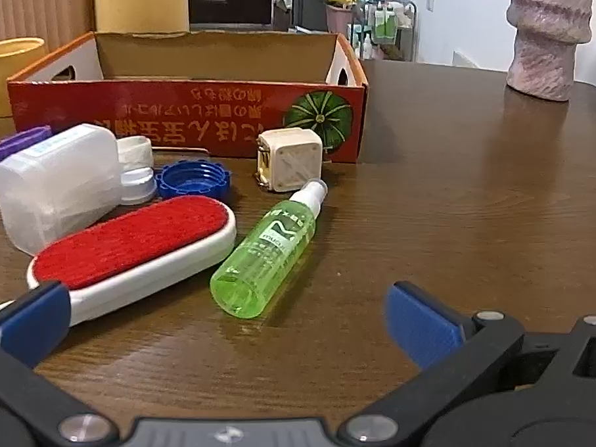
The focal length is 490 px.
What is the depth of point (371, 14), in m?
1.996
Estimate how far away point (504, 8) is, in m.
1.151
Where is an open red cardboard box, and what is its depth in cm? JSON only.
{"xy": [190, 106], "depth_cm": 41.1}
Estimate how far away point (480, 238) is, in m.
0.315
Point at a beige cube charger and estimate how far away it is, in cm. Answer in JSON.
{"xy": [289, 159], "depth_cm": 36.7}
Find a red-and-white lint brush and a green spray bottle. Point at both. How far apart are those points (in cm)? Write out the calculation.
Red-and-white lint brush: at (135, 248), depth: about 26.6 cm
Green spray bottle: at (273, 251), depth: about 26.6 cm
Difference across the image: about 7.6 cm
Depth difference = 26.6 - 26.6 = 0.0 cm
Total distance = sqrt(difference across the image^2 + depth difference^2) = sqrt(7.6^2 + 0.0^2) = 7.6 cm
